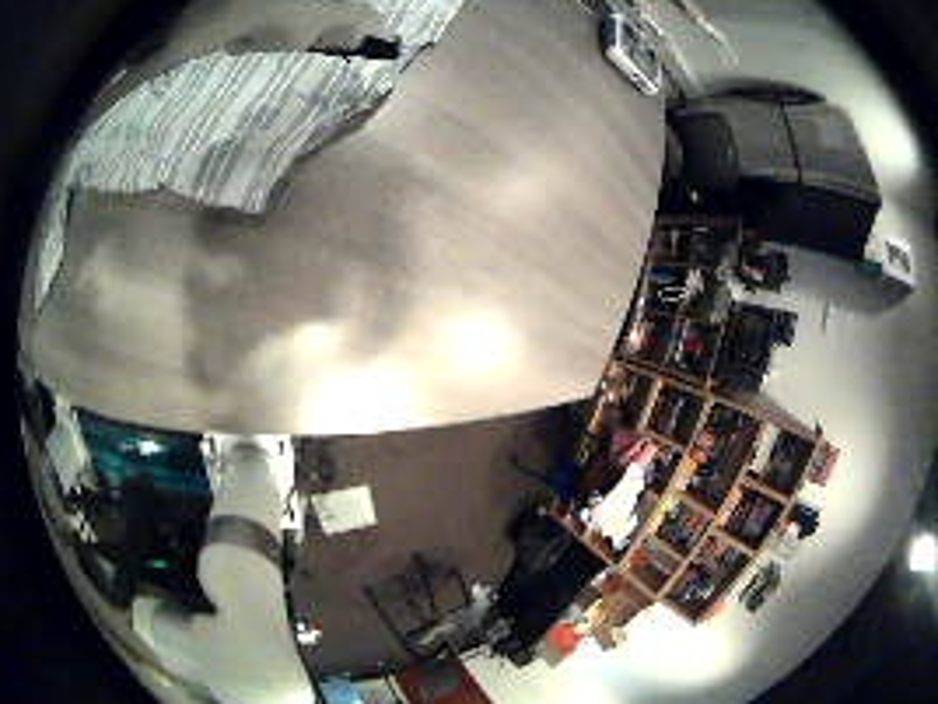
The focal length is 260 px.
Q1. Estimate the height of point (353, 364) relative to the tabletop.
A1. Relative to the tabletop, the height of point (353, 364) is 0mm.

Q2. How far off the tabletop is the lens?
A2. The lens's height over the tabletop is 271mm.

